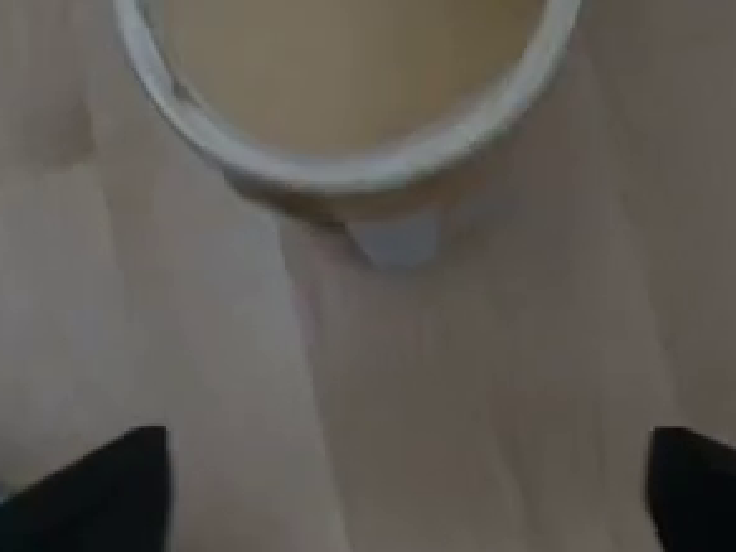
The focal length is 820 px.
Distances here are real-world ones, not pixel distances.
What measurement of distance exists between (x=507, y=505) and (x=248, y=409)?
70 millimetres

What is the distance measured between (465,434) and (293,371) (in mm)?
46

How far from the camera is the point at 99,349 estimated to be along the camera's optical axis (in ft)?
0.700

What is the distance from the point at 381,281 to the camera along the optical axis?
210 millimetres

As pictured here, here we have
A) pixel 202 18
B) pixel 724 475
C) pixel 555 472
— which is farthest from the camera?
pixel 555 472

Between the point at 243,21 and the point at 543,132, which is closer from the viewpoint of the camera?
the point at 243,21

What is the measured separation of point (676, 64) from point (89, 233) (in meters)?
0.156

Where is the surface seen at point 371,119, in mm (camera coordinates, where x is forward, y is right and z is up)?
(112, 0, 21)

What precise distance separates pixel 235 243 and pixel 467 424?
0.075 m

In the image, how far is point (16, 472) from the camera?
212 millimetres

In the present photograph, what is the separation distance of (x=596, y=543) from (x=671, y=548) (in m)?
0.110

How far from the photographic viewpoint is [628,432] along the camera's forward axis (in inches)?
8.02

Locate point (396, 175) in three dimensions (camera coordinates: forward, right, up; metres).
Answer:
(0.107, 0.004, 0.013)

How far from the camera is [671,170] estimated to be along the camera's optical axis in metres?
0.208

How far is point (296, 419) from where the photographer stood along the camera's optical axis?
0.209m

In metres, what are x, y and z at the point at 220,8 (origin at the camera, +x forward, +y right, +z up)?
(0.112, -0.020, 0.036)

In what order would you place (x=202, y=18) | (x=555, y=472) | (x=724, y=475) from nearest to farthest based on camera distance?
(x=724, y=475)
(x=202, y=18)
(x=555, y=472)

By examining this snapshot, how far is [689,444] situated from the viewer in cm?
9.9

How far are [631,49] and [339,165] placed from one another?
0.131 metres

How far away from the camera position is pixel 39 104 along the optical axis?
219 millimetres

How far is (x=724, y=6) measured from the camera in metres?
0.210

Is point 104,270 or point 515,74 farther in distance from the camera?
point 104,270

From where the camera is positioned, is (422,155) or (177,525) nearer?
(422,155)
